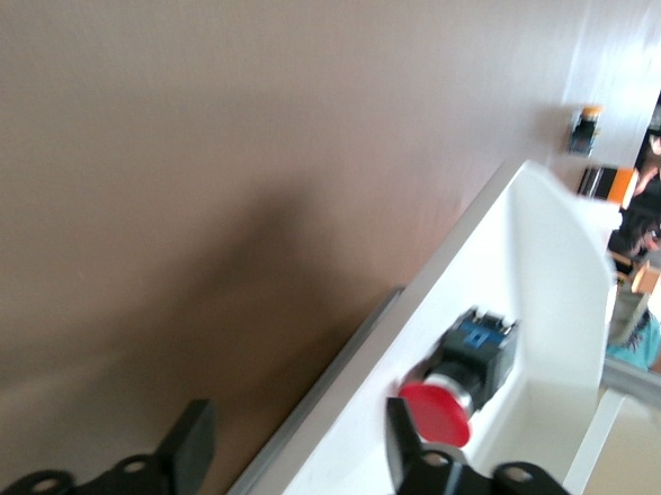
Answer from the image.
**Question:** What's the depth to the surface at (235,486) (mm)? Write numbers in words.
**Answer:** three hundred sixty-six millimetres

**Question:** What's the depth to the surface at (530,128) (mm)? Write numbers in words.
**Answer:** six hundred twenty millimetres

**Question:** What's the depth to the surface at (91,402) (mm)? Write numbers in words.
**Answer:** two hundred fifty-three millimetres

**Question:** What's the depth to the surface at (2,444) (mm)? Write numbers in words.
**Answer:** two hundred twenty-three millimetres

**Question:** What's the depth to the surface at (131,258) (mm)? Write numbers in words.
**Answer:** two hundred forty-five millimetres

